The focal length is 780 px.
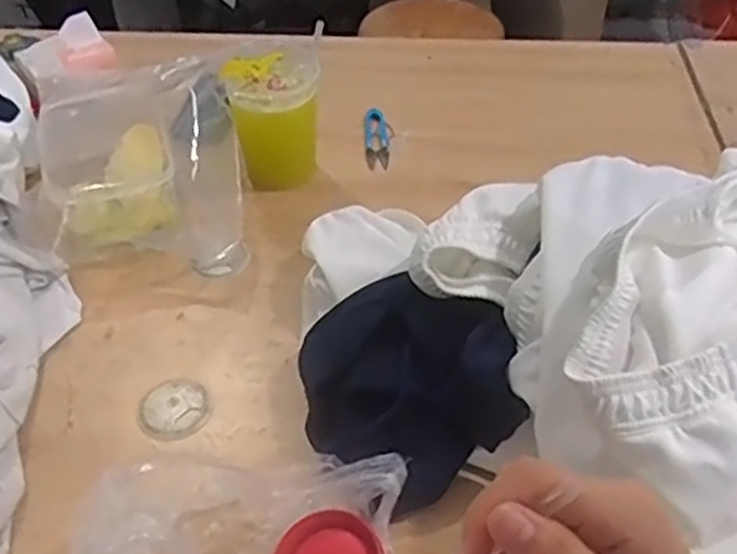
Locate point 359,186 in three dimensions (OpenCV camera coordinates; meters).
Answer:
(-0.011, -0.107, 0.926)

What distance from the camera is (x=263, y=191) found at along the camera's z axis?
931 mm

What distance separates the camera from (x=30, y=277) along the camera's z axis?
30.93 inches

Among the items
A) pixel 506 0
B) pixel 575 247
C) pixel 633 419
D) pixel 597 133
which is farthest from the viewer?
pixel 506 0

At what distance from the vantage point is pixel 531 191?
2.250 ft

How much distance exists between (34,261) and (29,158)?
19.1 centimetres

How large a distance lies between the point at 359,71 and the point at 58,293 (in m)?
0.53

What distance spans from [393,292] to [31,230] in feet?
1.31

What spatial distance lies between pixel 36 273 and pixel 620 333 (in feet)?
1.87

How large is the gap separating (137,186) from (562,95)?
58.1 centimetres

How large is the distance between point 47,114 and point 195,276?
27.2 cm

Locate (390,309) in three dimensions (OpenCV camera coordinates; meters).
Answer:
(0.019, 0.029, 0.682)

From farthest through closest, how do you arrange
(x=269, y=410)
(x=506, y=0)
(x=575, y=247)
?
1. (x=506, y=0)
2. (x=269, y=410)
3. (x=575, y=247)

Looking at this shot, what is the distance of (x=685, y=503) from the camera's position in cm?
49.7

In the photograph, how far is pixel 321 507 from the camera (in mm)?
625

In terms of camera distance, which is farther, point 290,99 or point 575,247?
point 290,99

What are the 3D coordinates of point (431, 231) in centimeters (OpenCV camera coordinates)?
(5.6, -4.0, 69.4)

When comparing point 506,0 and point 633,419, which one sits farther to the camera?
point 506,0

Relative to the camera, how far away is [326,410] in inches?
26.27

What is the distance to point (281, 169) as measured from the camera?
916 millimetres

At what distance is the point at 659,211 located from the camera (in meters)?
0.56

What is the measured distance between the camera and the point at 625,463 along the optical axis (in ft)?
1.68

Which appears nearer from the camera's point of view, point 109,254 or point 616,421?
point 616,421
